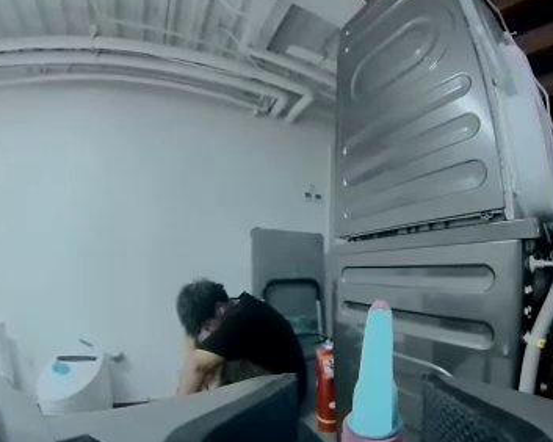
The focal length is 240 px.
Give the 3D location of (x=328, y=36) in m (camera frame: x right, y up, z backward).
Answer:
(0.289, 1.440, -1.633)

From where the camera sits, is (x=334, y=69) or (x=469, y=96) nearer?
(x=469, y=96)

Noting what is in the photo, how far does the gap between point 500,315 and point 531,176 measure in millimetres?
240

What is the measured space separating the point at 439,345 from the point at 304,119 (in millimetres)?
2395

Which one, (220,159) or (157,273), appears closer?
(157,273)

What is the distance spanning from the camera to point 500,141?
0.264 m

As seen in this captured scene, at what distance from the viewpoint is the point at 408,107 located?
1.479ft

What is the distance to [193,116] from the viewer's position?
2021mm

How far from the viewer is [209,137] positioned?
6.672 ft

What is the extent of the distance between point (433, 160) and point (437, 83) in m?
0.173

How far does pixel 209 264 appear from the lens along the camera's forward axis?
1.841 meters

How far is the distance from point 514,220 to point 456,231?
0.330ft

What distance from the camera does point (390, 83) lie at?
50.9 centimetres

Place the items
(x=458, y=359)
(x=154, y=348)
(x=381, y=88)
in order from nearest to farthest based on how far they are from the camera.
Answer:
(x=458, y=359) < (x=381, y=88) < (x=154, y=348)

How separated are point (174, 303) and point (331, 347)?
125.2cm

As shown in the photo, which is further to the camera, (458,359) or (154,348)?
(154,348)

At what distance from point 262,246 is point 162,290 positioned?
2.601ft

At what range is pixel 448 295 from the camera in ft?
1.014

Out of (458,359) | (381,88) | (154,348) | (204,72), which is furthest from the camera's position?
(204,72)

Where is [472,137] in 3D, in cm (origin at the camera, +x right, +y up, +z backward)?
(31.6, 16.0, -30.6)

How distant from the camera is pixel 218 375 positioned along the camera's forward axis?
84.1 cm

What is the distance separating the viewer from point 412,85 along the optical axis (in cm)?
44.3

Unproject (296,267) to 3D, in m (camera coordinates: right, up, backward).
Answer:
(0.151, -0.363, -1.875)
